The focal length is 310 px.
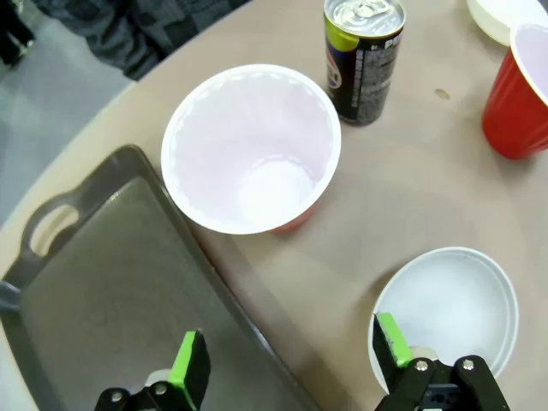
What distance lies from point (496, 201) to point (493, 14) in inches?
8.59

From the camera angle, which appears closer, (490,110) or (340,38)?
(340,38)

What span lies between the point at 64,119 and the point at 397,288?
166.5 centimetres

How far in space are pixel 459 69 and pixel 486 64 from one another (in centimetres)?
4.1

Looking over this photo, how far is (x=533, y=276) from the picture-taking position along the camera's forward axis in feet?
0.658

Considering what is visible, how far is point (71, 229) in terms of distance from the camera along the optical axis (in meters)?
0.271

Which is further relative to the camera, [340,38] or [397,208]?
[397,208]

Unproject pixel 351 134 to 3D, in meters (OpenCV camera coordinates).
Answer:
(0.073, -0.068, 0.256)

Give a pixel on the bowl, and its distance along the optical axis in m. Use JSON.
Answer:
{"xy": [445, 309], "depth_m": 0.201}

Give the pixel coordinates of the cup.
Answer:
(250,150)

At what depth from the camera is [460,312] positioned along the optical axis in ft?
0.650

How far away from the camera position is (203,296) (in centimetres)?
24.8

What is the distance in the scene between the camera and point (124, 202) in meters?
0.270

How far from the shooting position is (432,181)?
9.22 inches

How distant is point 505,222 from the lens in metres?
0.218

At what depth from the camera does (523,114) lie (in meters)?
0.166

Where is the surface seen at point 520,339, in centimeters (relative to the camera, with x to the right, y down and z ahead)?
(22.3, 11.2, 19.1)

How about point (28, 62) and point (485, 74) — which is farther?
point (28, 62)

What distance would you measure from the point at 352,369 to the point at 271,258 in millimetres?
112
